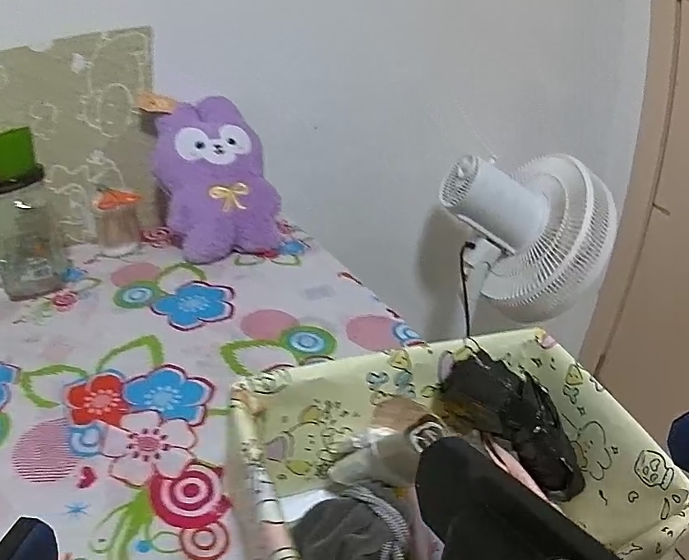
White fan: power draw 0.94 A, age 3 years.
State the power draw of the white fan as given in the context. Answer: 0.94 A
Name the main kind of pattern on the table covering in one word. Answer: Floral
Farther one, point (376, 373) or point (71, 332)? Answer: point (71, 332)
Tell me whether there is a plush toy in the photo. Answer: Yes, there is a plush toy sitting on the table.
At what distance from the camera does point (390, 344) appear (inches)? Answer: 17.4
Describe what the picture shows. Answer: A purple plush toy and some jars sit on a table with a flowery cover, next to a yellow patterned bin holding assorted items and a white fan by the wall.
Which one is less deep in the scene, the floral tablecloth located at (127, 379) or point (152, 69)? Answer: floral tablecloth located at (127, 379)
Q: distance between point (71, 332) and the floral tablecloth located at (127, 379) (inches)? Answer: 4.1
